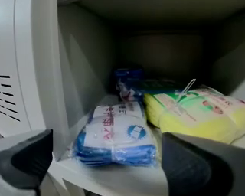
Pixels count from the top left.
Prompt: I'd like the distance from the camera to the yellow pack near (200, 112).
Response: That's 14 cm.

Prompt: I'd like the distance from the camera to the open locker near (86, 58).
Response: That's 21 cm.

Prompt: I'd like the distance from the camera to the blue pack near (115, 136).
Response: That's 13 cm.

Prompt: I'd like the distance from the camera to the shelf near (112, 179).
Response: That's 11 cm.

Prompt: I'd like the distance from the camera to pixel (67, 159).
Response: That's 13 cm.

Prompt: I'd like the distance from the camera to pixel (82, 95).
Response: That's 22 cm.

